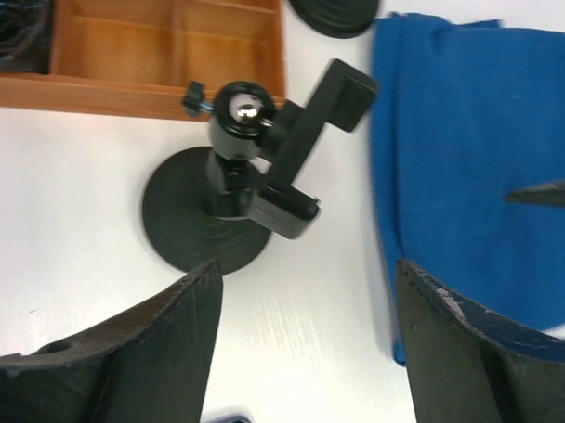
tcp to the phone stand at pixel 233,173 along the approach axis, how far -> 0.067 metres
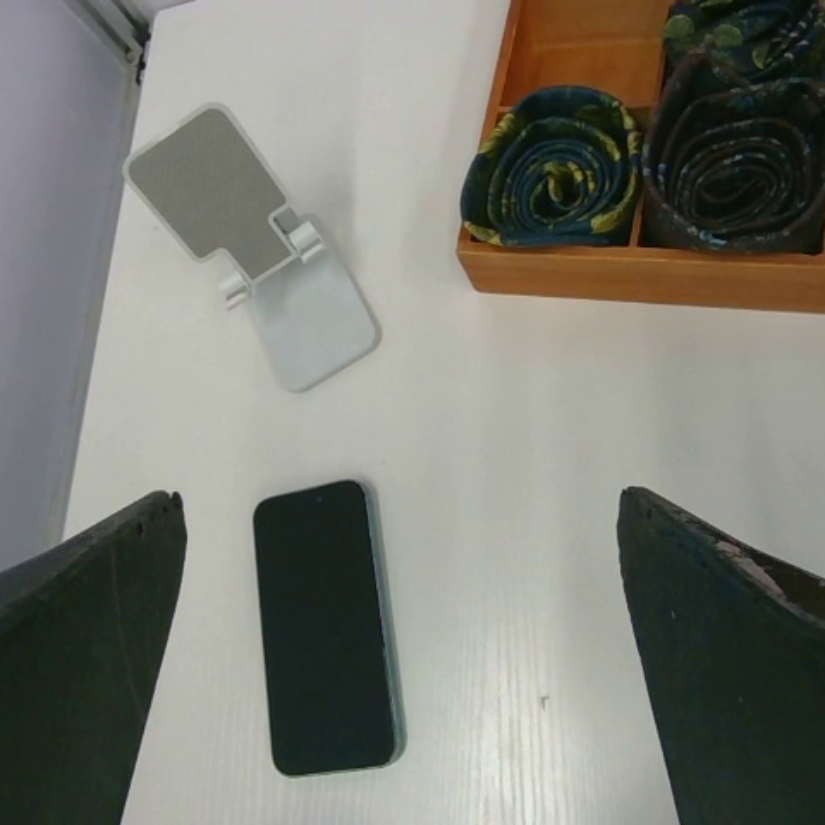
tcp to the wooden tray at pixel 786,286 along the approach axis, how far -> 0.185 metres
